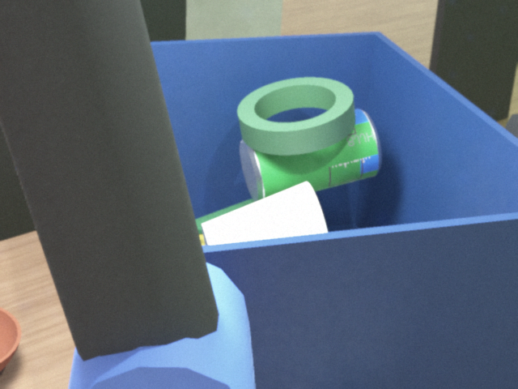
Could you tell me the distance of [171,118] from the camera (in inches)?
39.78

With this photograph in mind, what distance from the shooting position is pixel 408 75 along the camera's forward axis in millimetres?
970

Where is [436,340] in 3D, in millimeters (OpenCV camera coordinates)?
(124, 102, 713)

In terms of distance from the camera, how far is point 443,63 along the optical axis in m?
3.483

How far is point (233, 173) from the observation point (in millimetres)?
1059

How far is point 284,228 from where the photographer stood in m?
0.749

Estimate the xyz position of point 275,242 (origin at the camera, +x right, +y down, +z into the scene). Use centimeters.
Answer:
(1.0, 3.0, 63.9)

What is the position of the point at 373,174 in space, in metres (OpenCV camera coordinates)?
(0.109, -0.019, 0.972)

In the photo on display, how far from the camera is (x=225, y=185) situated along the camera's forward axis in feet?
3.485

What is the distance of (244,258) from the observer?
635mm

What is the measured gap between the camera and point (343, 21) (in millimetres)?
4880

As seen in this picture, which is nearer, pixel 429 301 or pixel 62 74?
pixel 62 74

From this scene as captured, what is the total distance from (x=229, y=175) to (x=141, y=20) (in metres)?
0.598

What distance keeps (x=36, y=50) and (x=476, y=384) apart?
0.447m

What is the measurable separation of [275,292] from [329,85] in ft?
1.161

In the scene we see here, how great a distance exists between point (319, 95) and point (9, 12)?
22.42 inches

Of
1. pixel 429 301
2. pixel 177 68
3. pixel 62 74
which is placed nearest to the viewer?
pixel 62 74

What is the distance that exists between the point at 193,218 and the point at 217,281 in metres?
0.073

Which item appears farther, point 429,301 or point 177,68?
point 177,68

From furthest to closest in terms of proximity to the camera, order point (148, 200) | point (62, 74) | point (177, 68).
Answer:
point (177, 68) → point (148, 200) → point (62, 74)

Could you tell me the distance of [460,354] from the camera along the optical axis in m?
0.726

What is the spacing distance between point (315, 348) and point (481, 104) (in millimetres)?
3159

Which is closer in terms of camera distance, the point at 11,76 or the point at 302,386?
the point at 11,76
